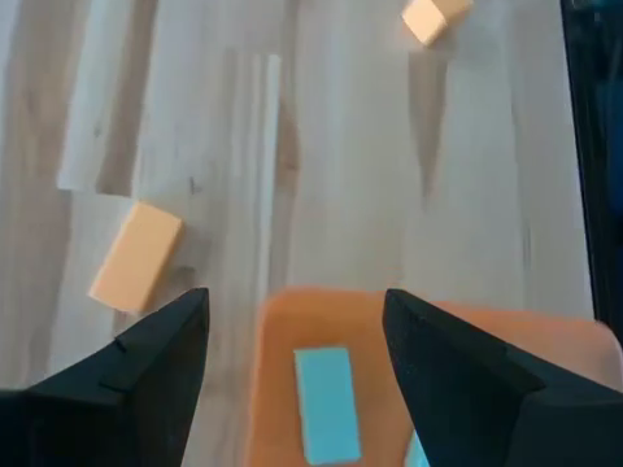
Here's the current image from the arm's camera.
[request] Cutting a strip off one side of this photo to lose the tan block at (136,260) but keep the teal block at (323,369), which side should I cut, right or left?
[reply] left
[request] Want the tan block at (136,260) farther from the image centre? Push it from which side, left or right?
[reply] right
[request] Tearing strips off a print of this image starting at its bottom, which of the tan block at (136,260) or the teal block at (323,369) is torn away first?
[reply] the teal block
